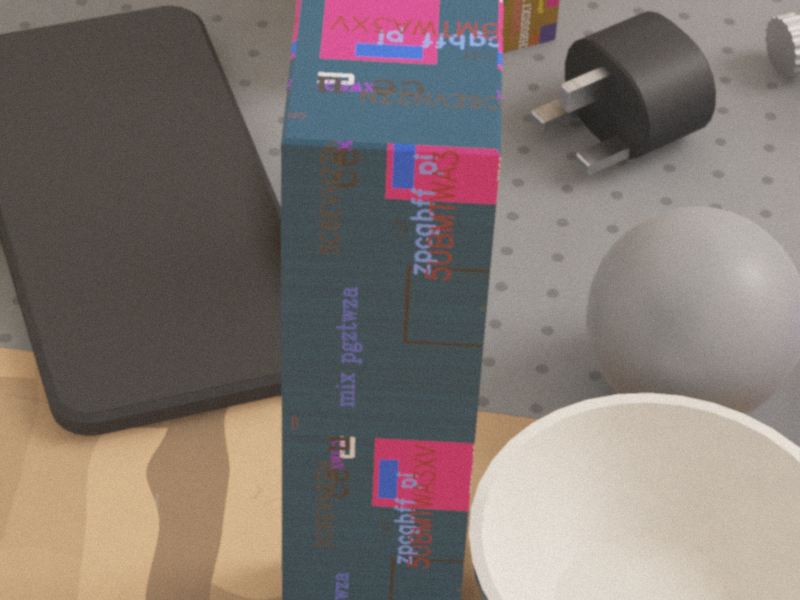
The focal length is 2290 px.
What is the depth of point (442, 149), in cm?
40.8
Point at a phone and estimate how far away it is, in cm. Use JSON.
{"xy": [136, 222], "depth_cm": 64.0}
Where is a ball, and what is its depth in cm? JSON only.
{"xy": [696, 310], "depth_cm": 56.6}
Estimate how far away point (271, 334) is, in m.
0.612
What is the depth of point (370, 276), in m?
0.431
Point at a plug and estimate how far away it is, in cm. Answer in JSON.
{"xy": [632, 90], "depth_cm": 65.7}
